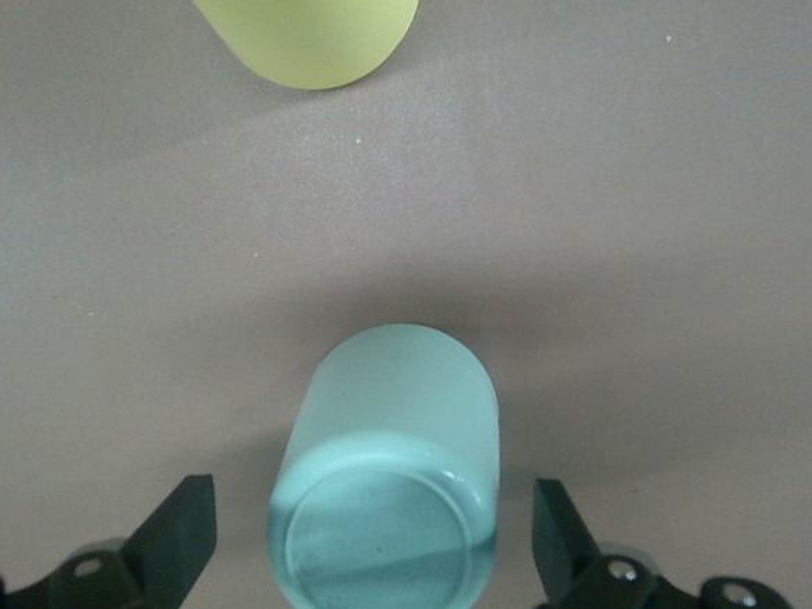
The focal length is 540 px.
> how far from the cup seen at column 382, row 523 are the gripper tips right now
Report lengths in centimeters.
4cm
